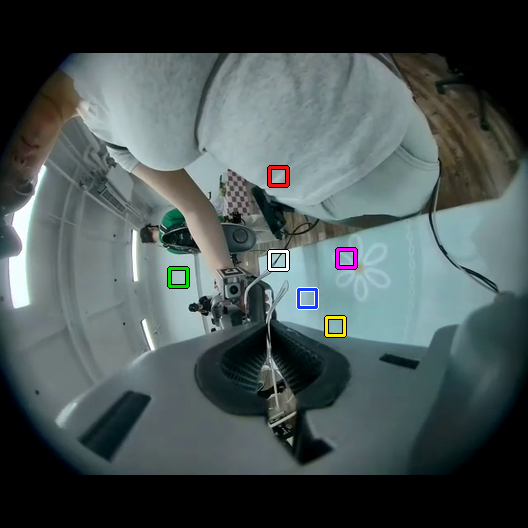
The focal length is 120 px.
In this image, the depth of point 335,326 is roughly three hundred twenty-five millimetres.
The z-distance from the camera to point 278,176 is one hundred thirty-three millimetres.
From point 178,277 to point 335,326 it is four thousand five hundred thirteen millimetres.
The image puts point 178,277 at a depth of three thousand five hundred seventy-five millimetres.
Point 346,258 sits two hundred eighty-nine millimetres from the camera.
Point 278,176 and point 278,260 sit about four hundred fifty-four millimetres from each other.
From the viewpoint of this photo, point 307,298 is four hundred thirty-two millimetres away.
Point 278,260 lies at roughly five hundred seventy-three millimetres from the camera.
